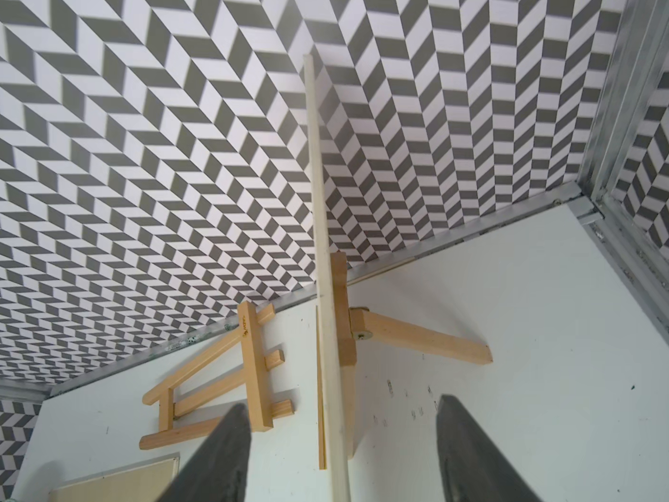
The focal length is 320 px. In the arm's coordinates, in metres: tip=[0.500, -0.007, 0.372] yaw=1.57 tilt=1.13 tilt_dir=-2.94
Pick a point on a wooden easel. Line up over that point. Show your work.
Wooden easel: pixel (260, 362)
Going straight down, the gripper lands at: (441, 461)
Offset right in the picture ≈ -0.244 m
Offset up in the picture ≈ 0.121 m
Picture right, in the arm's axes = (cos(yaw), sin(yaw)) = (cos(1.57), sin(1.57)) = (0.001, 1.000)
Picture up, in the arm's axes = (-sin(yaw), cos(yaw)) = (-1.000, 0.001)
Move = offset right × picture right + offset up × picture up = -0.244 × (0.001, 1.000) + 0.121 × (-1.000, 0.001) = (-0.121, -0.244) m
Goal = tip + move = (0.500, -0.007) + (-0.121, -0.244) = (0.379, -0.251) m
Distance to move = √((-0.121)² + (-0.244)²) = 0.272 m
Lined up before moving (within 0.02 m)? 0.272 ≥ 0.02, so no
